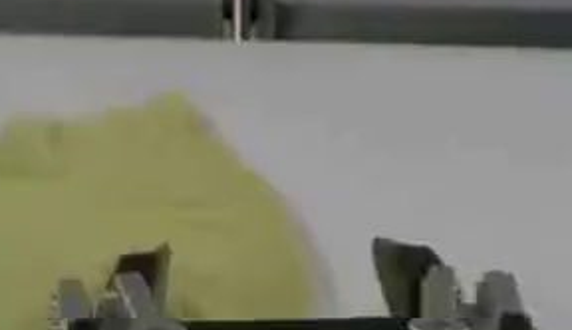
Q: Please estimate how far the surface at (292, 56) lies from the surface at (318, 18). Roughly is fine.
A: around 888 millimetres
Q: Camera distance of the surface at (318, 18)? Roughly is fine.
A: around 1494 millimetres
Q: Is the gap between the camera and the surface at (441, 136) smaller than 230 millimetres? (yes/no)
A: no
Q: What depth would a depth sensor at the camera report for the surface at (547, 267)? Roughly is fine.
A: around 386 millimetres
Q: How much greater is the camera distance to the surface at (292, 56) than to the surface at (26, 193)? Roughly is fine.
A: around 215 millimetres
